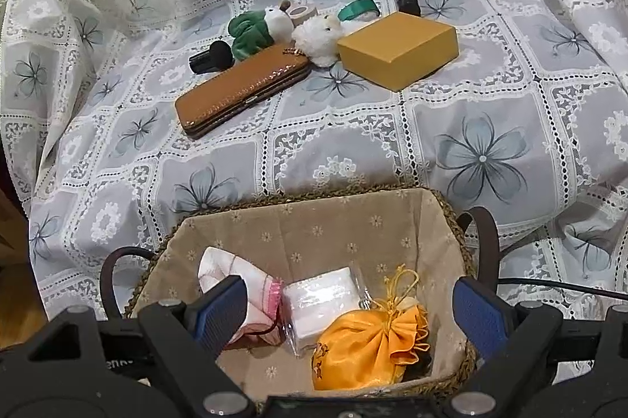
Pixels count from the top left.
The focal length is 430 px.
What width must the gripper clear to close on the yellow box located at [396, 51] in m? Return JSON. -> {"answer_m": 0.102}
Say the depth of the basket located at [377, 229]. (in m) Return JSON. -> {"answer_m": 0.346}
